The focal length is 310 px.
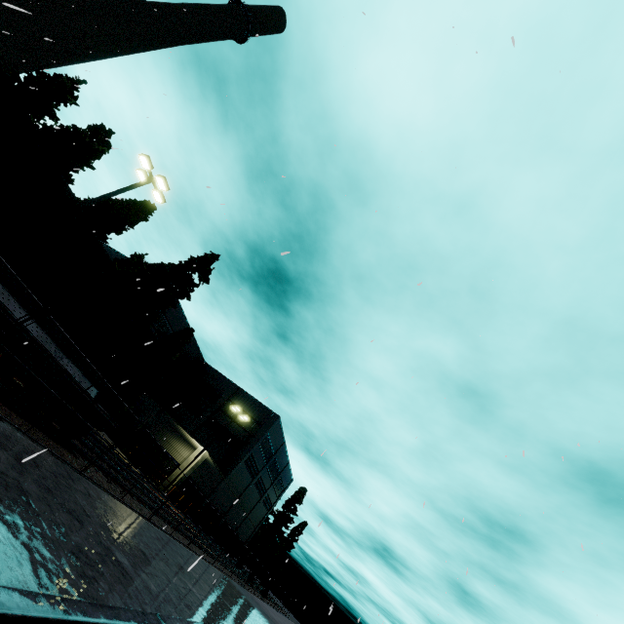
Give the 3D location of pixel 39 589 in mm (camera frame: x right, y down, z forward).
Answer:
(-3050, 3105, 3492)

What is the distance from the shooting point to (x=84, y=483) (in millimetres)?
8828

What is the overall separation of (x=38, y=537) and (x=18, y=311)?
5.82 meters

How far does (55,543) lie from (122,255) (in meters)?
47.8

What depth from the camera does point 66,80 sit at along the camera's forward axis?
30766mm

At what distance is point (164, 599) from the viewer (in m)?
6.79

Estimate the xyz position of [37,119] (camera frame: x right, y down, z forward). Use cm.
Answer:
(-2676, -1878, 3042)

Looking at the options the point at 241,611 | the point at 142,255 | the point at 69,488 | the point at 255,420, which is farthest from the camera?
the point at 255,420

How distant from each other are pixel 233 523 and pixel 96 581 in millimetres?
49165

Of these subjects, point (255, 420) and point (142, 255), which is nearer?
point (142, 255)

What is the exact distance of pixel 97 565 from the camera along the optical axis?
17.4 feet

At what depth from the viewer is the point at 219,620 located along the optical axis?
957 cm

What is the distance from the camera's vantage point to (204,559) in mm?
19078

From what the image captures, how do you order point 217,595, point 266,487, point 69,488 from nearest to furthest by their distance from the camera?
point 69,488 < point 217,595 < point 266,487

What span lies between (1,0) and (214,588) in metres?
109

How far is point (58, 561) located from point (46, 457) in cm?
450

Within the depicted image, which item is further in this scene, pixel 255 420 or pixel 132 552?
pixel 255 420

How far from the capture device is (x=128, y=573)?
617 cm

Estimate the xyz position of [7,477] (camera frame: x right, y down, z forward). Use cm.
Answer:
(-490, 266, 502)

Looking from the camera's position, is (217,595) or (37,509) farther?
(217,595)

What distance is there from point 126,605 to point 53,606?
2.17m

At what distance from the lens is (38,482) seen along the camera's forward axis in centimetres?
598

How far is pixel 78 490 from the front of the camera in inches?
305
